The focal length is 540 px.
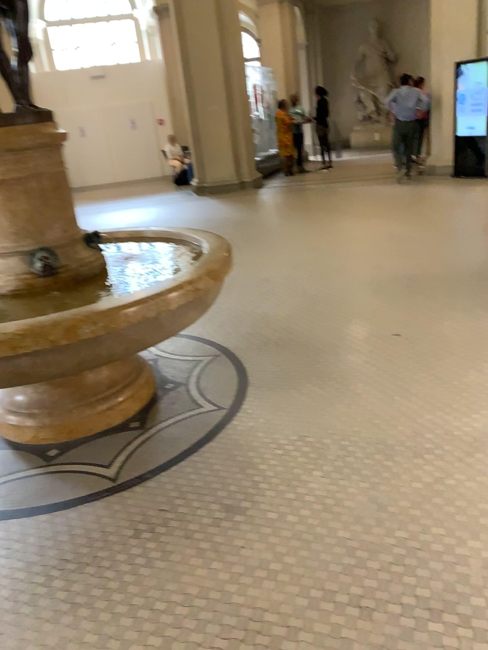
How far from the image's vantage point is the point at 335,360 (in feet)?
10.6

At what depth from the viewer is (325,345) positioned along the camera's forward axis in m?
3.45

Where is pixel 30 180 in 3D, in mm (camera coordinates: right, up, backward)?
(-997, 664, -2521)

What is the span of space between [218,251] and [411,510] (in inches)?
59.1

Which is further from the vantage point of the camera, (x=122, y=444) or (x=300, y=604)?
(x=122, y=444)

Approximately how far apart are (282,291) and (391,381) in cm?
175

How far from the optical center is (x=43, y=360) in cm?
209

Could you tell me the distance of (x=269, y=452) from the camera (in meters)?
2.45

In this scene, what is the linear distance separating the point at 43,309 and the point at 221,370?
1136 mm

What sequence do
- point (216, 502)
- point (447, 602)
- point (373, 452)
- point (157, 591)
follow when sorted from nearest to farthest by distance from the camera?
point (447, 602) → point (157, 591) → point (216, 502) → point (373, 452)

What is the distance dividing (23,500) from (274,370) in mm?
1499

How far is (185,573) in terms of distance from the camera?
1846 mm

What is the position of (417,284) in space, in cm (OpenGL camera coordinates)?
(138, 31, -437)

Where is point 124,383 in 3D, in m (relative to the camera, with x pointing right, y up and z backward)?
(-0.65, -0.33, -2.93)

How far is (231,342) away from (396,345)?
1072mm

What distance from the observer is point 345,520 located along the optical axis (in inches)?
78.7

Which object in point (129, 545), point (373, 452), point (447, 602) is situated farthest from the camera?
point (373, 452)

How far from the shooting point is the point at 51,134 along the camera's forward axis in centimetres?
253

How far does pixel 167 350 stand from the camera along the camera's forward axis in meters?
3.54

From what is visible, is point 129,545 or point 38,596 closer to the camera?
point 38,596

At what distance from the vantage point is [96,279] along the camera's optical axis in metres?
2.73

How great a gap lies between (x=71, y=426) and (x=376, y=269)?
311 cm

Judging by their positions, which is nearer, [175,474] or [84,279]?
[175,474]
